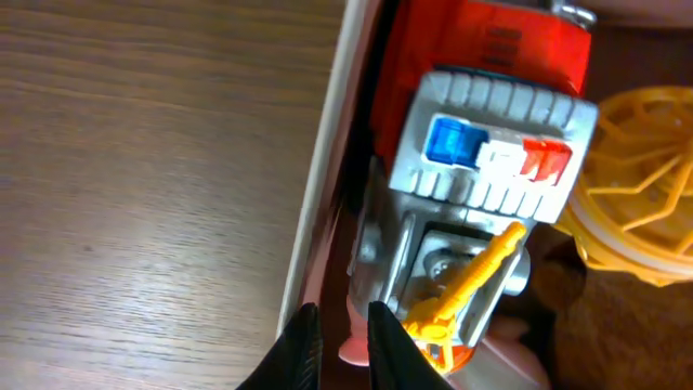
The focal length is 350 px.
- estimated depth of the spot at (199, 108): 16.2 centimeters
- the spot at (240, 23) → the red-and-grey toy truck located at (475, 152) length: 11.2 centimeters
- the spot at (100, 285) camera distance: 20.5 centimeters
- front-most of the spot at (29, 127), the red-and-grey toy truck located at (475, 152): the red-and-grey toy truck located at (475, 152)
